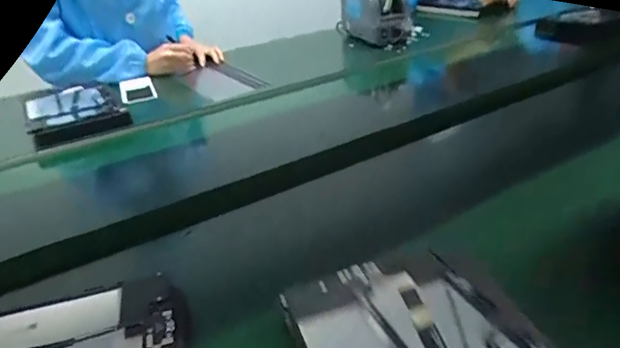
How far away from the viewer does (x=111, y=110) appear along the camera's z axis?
832 millimetres

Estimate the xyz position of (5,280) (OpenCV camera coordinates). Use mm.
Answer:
(-325, 114, 500)

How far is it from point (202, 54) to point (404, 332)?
987mm

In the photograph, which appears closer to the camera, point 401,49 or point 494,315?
point 494,315

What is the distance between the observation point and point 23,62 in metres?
1.026

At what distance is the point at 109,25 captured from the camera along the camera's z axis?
106.5 cm

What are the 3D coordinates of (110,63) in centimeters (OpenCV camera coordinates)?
(-44.0, -24.3, 103.1)

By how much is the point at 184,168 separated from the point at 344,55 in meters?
0.549

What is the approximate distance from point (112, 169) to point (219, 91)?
0.306 meters

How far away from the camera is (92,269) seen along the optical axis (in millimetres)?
527

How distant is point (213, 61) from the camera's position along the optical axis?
116.9cm

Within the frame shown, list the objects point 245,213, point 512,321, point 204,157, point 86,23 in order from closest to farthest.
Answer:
point 512,321 → point 245,213 → point 86,23 → point 204,157

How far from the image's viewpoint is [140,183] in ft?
3.752

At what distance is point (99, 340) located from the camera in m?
0.380

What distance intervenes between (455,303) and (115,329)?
0.277m

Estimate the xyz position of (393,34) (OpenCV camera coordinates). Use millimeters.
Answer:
(205, -342, 1159)

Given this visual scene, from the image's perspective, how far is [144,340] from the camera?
14.77 inches

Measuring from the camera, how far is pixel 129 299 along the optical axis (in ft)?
1.380

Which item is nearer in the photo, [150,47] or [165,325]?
[165,325]

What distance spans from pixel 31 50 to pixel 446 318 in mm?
1054

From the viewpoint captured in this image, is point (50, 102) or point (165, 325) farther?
point (50, 102)

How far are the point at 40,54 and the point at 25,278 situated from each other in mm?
693

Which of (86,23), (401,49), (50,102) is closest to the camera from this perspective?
(50,102)
